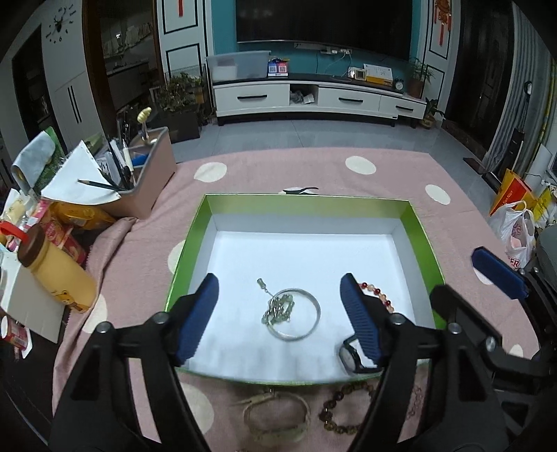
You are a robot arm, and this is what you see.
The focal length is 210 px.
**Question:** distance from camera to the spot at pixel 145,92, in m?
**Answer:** 2.585m or so.

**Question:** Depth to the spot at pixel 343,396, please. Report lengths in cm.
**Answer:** 15.7cm, roughly.

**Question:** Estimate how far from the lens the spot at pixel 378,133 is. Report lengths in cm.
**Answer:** Roughly 163.8cm from the viewpoint.

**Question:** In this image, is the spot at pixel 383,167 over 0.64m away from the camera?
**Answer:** Nope

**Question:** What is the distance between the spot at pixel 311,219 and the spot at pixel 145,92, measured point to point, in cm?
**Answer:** 387.4cm or so.

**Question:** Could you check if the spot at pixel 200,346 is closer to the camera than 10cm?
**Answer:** Nope

